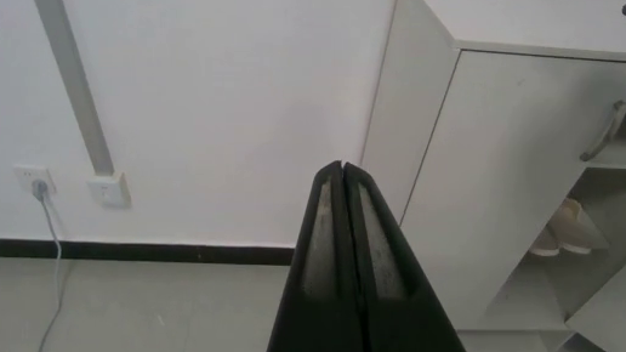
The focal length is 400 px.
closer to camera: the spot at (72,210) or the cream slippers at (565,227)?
cream slippers at (565,227)
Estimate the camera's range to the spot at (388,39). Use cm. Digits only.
72.9
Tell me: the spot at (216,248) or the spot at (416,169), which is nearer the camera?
spot at (416,169)
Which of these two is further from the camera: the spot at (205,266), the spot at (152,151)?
spot at (205,266)
